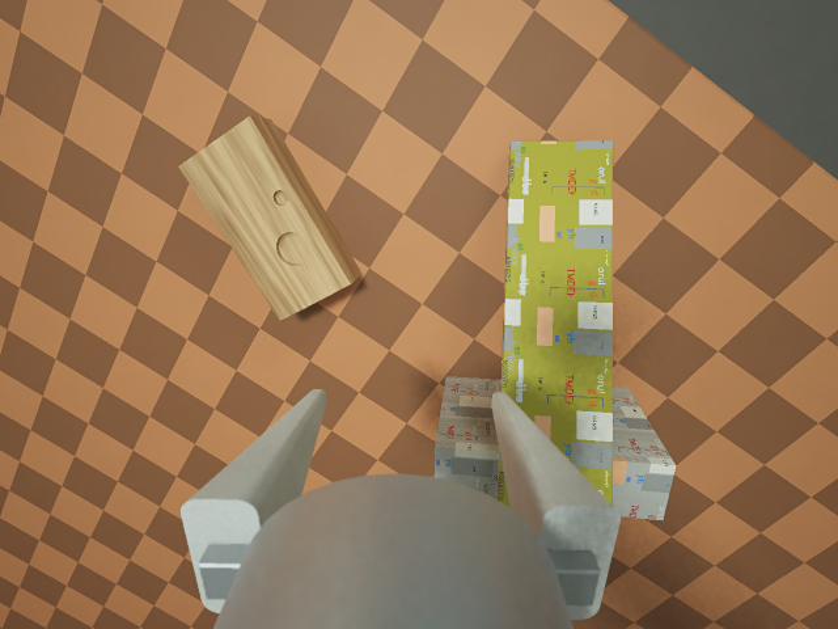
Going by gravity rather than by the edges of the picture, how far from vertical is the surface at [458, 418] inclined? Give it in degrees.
Approximately 0°
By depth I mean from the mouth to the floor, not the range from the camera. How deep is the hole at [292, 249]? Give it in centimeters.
Approximately 0.4 centimetres
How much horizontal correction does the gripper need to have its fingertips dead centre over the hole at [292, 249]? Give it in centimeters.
Approximately 9.6 centimetres
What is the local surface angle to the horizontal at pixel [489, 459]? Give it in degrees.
Approximately 0°
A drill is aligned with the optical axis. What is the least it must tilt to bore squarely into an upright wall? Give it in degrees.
Approximately 68°
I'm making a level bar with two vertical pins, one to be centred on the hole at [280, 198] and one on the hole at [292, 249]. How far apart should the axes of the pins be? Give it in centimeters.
Approximately 3.1 centimetres
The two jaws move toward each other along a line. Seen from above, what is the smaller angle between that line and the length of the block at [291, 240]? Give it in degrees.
Approximately 60°
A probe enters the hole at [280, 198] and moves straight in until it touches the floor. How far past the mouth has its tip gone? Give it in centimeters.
Approximately 0.4 centimetres
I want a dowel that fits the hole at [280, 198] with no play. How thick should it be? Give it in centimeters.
Approximately 0.9 centimetres
